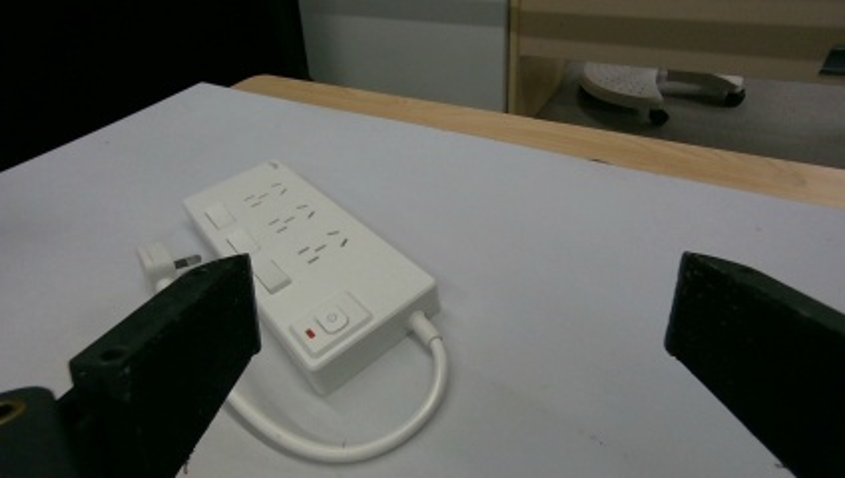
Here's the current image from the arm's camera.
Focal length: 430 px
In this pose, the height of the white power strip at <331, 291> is 27 mm.
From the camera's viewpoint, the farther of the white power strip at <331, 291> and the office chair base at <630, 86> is the office chair base.
